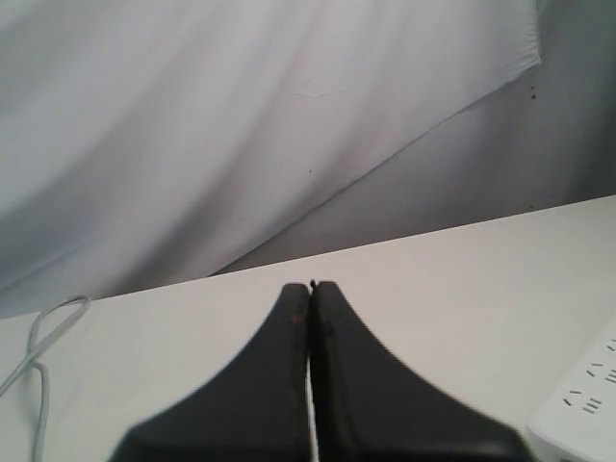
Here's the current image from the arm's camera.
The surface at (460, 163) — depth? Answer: About 108 cm from the camera.
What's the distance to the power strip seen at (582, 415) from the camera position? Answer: Roughly 34 cm from the viewpoint.
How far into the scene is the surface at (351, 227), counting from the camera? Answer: It's 107 cm away.
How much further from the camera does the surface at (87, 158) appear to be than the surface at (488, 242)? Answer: Estimated 19 cm.
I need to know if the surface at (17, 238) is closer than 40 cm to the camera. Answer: No.
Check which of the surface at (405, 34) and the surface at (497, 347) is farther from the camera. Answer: I think the surface at (405, 34).
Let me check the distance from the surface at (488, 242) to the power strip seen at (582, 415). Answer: Approximately 38 cm.
